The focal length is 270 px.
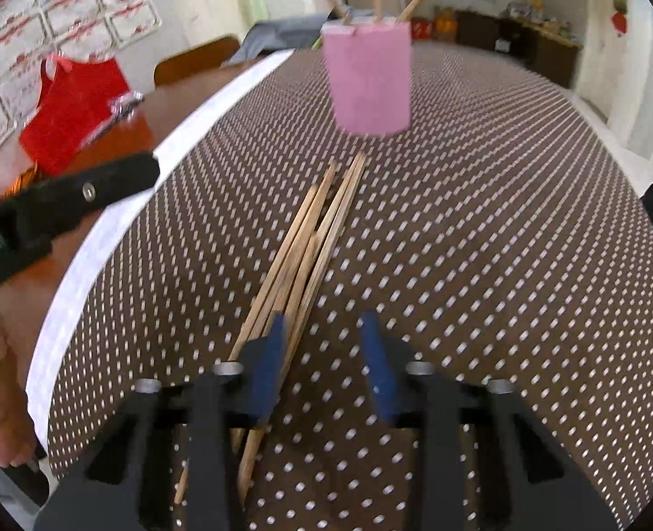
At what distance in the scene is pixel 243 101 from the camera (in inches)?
13.26

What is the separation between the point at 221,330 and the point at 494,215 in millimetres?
201

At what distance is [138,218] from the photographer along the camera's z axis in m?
0.225

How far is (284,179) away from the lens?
8.56 inches

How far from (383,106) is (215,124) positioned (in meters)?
0.224

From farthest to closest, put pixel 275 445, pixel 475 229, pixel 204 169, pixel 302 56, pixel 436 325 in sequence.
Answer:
pixel 302 56 > pixel 204 169 > pixel 475 229 > pixel 436 325 > pixel 275 445

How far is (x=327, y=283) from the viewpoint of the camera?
0.161 metres

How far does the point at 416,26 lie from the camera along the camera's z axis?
2736 mm

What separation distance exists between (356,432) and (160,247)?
19.9 centimetres

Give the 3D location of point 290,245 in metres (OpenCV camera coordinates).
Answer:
(-0.023, -0.013, 0.177)

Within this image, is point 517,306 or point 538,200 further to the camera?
point 538,200

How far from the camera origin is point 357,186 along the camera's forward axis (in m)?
0.201

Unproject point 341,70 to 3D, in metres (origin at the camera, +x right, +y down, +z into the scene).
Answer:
(0.013, -0.166, 0.190)

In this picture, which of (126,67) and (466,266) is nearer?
(466,266)

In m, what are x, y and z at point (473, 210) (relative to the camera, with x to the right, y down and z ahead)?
(0.106, -0.038, 0.175)

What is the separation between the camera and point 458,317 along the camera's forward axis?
13.8 centimetres

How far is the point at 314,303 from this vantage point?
155 mm

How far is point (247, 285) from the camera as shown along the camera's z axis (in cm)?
16.7

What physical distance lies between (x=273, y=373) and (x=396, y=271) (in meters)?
0.104

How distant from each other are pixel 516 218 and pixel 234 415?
8.24 inches

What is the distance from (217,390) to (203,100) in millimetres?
496

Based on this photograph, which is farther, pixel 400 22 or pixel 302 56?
pixel 302 56

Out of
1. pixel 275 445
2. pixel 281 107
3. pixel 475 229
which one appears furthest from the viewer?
pixel 281 107
